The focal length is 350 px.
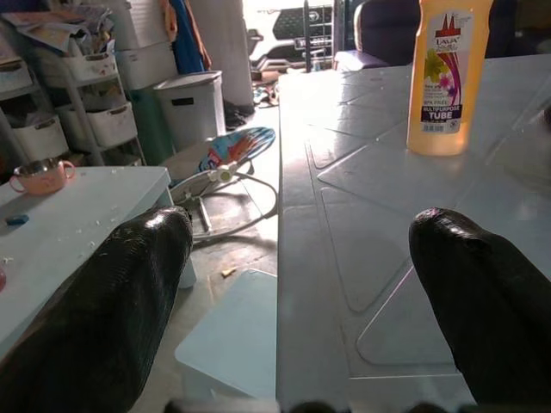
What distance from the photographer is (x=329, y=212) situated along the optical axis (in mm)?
250

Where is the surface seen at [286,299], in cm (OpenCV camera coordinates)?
(0.4, 4.7, 17.7)

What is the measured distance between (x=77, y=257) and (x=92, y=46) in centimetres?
108.7

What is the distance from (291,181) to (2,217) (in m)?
0.913

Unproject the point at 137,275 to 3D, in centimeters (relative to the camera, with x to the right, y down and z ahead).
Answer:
(-2.7, 1.3, 6.7)

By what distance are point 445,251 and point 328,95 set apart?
1.730 ft

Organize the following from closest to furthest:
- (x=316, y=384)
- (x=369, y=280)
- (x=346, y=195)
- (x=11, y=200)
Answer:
1. (x=316, y=384)
2. (x=369, y=280)
3. (x=346, y=195)
4. (x=11, y=200)

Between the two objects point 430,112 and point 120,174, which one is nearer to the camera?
point 430,112

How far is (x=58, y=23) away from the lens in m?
1.316

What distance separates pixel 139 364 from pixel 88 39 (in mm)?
1651

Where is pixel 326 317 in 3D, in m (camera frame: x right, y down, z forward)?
(0.023, 0.052, 0.165)

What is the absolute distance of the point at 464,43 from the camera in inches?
10.75

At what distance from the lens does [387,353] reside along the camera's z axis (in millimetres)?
146

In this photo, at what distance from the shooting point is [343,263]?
199 millimetres

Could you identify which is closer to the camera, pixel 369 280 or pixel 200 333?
pixel 369 280

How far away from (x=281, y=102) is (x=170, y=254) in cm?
49.4

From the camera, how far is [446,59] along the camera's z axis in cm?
28.2

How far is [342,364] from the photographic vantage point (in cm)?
14.3

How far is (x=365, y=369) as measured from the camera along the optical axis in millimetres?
140

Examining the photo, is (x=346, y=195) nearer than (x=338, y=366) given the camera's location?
No

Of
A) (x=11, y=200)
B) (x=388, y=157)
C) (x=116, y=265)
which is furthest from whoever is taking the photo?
(x=11, y=200)

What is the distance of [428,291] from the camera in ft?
0.303

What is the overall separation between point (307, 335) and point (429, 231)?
0.088 m
